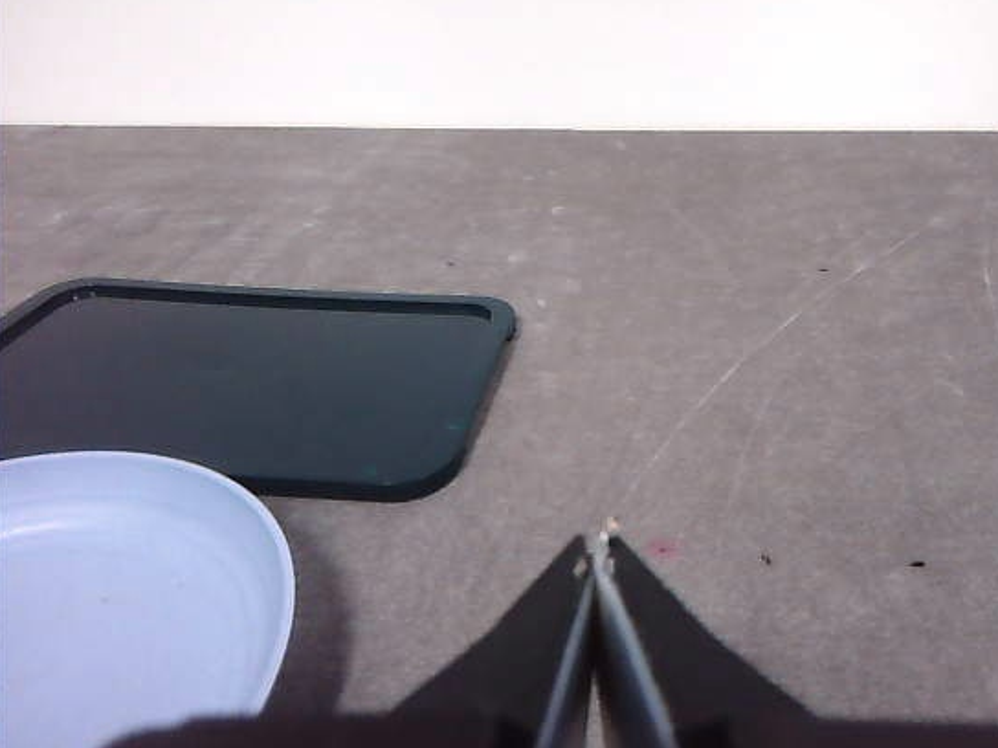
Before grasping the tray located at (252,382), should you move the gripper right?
no
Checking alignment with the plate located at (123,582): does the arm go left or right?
left
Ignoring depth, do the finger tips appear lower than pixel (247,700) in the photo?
no
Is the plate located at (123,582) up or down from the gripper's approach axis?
down
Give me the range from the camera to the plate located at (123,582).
0.291 metres
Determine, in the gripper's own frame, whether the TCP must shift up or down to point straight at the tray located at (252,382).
down
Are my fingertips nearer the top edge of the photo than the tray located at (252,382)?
no
